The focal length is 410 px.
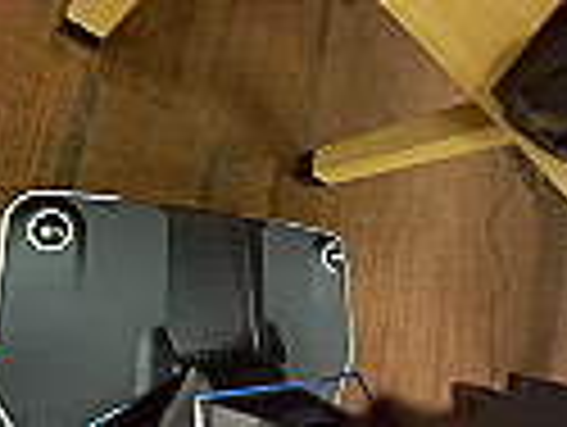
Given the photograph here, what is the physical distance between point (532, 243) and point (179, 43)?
2.15 metres

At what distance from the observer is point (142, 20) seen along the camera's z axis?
0.93m

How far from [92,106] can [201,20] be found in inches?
15.19

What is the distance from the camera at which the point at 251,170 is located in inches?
43.65

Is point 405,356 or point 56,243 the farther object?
point 405,356

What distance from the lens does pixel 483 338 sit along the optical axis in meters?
1.90

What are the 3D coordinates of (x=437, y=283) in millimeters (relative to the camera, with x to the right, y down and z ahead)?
(606, 279, 1688)

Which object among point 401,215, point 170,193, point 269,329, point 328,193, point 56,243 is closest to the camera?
point 56,243

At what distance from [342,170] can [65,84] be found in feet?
2.24

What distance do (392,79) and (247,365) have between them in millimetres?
1275

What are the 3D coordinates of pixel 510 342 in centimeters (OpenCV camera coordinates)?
(108.3, 62.3, 207.6)

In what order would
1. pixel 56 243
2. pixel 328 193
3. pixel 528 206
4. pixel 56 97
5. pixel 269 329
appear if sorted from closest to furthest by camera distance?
pixel 56 243 < pixel 269 329 < pixel 56 97 < pixel 328 193 < pixel 528 206

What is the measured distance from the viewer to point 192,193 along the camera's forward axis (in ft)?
3.24

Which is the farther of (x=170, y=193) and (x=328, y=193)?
(x=328, y=193)

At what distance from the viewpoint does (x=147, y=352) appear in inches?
22.34

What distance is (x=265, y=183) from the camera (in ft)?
3.73

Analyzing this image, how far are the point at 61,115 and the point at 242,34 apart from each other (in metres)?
0.55

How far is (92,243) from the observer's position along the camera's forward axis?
1.827ft

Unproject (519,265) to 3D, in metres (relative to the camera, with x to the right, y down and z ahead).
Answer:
(1.191, 0.266, 2.200)

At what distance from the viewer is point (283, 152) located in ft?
3.91

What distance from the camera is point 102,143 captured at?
0.85 metres

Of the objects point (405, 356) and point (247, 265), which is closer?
point (247, 265)

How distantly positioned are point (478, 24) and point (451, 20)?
0.02m
